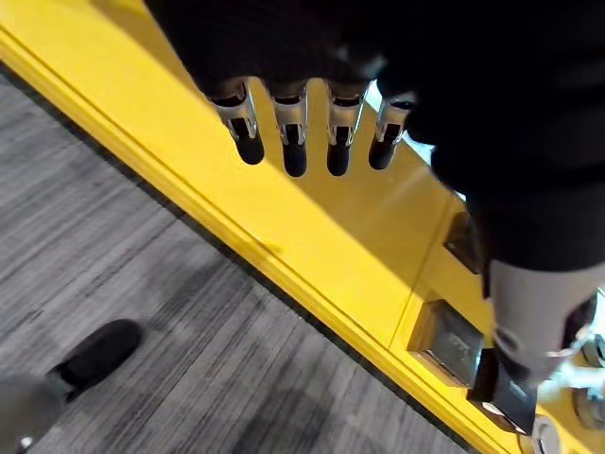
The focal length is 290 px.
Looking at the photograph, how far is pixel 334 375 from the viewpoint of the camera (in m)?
0.599

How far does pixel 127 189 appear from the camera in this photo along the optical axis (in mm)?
545

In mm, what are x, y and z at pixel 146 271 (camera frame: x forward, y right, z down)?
(522, -286, 50)

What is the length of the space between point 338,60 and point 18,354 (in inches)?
23.57

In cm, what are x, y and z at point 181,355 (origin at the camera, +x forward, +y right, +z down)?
(50.7, -22.0, 19.1)

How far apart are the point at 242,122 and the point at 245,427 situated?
537mm

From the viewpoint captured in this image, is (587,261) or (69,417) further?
(69,417)

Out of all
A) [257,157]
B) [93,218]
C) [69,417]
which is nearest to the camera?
[257,157]

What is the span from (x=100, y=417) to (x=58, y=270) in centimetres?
24.1

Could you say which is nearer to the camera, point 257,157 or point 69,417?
point 257,157

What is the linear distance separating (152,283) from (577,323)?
1.847 feet

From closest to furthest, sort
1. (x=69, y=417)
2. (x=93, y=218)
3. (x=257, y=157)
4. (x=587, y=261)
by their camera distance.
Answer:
1. (x=587, y=261)
2. (x=257, y=157)
3. (x=69, y=417)
4. (x=93, y=218)

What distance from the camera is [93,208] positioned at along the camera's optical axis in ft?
1.689

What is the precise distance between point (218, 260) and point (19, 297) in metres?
0.298

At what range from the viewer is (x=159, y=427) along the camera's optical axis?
472mm

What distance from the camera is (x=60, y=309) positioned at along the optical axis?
1.507 feet

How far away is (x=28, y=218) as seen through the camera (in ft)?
1.556

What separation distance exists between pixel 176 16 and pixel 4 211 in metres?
0.605

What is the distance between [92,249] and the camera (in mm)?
499

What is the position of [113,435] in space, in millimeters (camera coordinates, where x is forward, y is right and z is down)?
(456, -303, 297)

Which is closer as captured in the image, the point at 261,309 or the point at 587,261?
the point at 587,261

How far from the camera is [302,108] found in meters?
0.131

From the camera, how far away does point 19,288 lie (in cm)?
44.7
